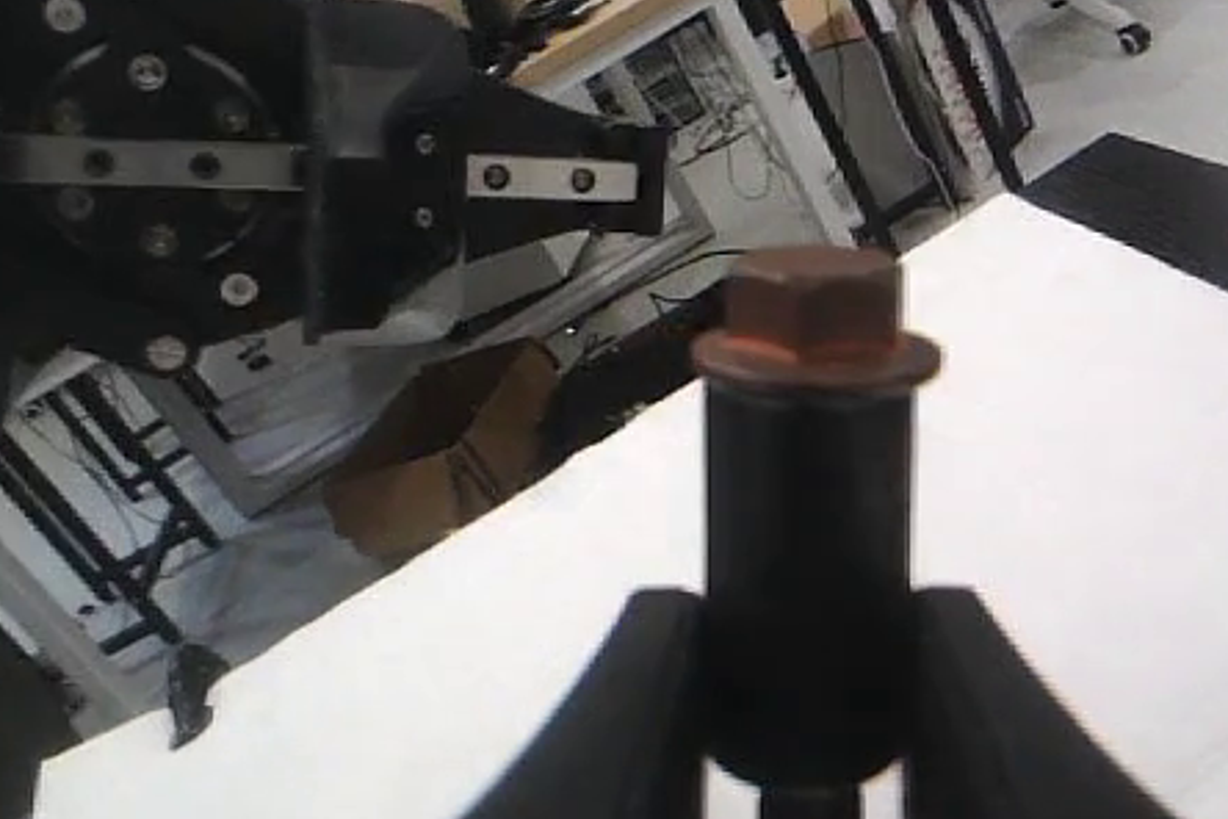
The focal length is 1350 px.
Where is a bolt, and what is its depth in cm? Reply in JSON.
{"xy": [64, 12], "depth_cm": 20.9}
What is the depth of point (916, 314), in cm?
70.4
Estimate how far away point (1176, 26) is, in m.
2.825
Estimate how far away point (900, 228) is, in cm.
255.5
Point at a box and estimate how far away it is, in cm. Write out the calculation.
Location: (452, 446)
Opposite edges: (355, 545), (545, 356)
Size in pixels = sqrt((545 - 355)^2 + (545 - 356)^2) = 268 px
Real size ≈ 41.9 cm
Distance from the camera = focal length * real size / size in pixels = 1350 * 41.9 / 268 = 211.1 cm
